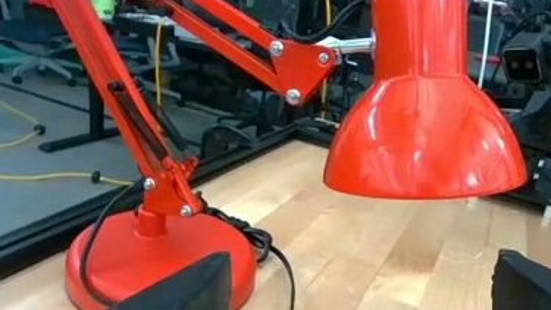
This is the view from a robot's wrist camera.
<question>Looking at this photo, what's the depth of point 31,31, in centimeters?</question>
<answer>468.3 cm from the camera.</answer>
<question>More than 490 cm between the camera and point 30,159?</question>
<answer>No</answer>
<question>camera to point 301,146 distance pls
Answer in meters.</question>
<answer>0.800 m from the camera.</answer>
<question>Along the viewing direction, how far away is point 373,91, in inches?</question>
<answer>11.0 in or so.</answer>
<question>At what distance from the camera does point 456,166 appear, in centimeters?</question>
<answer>Maybe 24.1 cm.</answer>
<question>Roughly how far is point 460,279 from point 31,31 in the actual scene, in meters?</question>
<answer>Best guess: 5.024 m.</answer>
